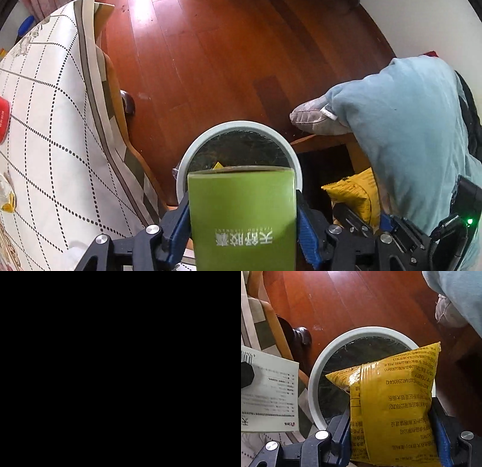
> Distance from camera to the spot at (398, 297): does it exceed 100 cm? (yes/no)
no
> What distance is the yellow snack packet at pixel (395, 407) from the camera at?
8.9 cm
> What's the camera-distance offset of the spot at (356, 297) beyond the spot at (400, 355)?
56.1 cm
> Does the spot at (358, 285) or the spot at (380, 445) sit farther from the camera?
the spot at (358, 285)
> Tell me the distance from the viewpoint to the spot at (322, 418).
34.2 cm
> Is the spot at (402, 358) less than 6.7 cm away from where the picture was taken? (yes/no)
no
